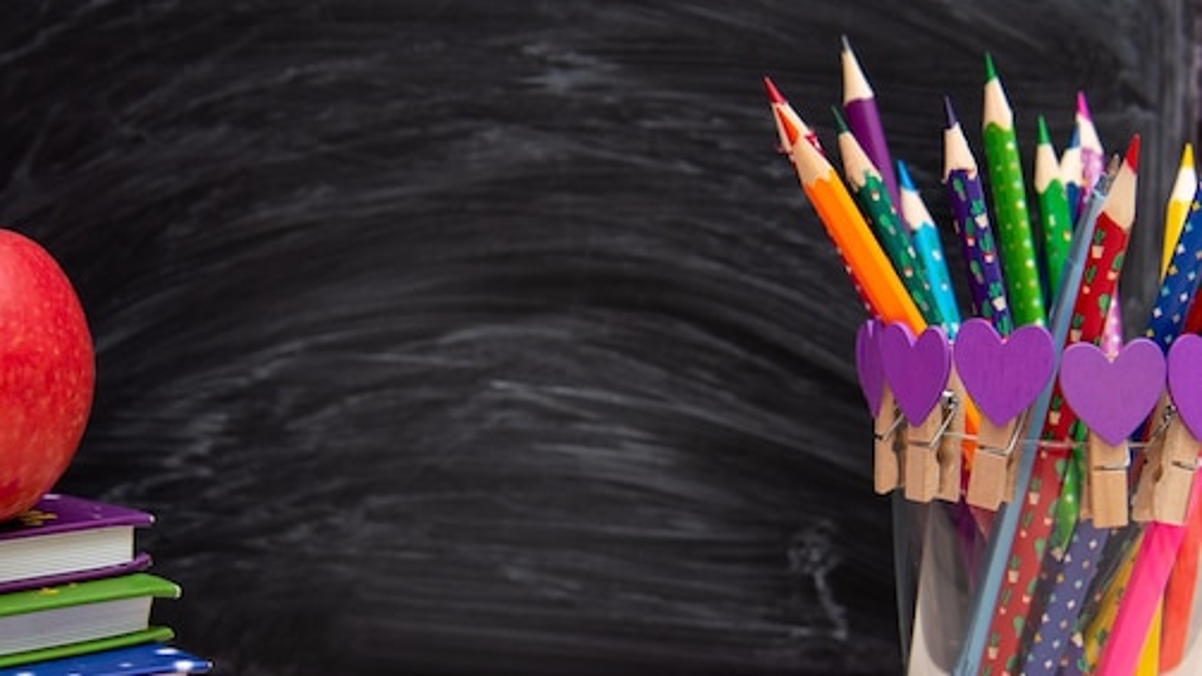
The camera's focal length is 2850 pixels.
Prompt: If you measured straight from the striped pencil @ [1045, 481] to the purple pencil @ [973, 225] with a ruler, what would you get in m? Answer in JSON.
Response: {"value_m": 0.075}

Prompt: Say whether pixel [1014, 615] is located less than 0.3 metres from the camera that shot this. Answer in JSON.
Response: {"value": false}

Prompt: Distance of the wooden clothespin @ [1000, 400] relative to the green pencil @ [1012, 206] in m? Answer in JSON.
Response: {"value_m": 0.071}

Prompt: please estimate depth for the green pencil @ [1012, 206]
In m, please. Answer in JSON.
Response: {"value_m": 0.763}

Prompt: For the log: distance between pixel [653, 576] and the orange pencil @ [849, 228] in m? Answer in JSON.
Response: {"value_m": 0.169}

Prompt: Quick one: depth of the wooden clothespin @ [1000, 400] in m? Answer in JSON.
Response: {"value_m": 0.716}

